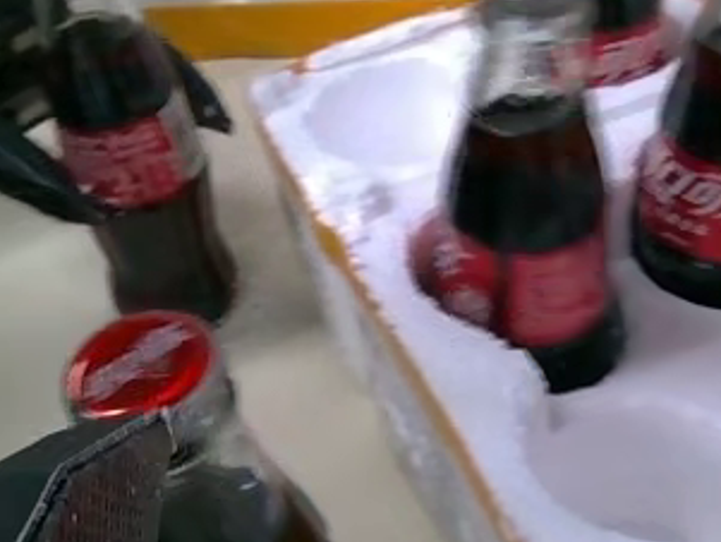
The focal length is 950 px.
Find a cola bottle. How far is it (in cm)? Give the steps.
Position in the image: (130, 152)
Edge pixels: (59, 126), (179, 86)
Span in the image = √((179 − 59)² + (126 − 86)²) = 126 px
Real span ≈ 4.6 cm
Distance = focal length × real span ÷ span in the image = 950 × 4.6 ÷ 126 = 34.7 cm
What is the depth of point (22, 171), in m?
0.341
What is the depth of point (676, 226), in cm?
28.5
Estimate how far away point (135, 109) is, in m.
0.331
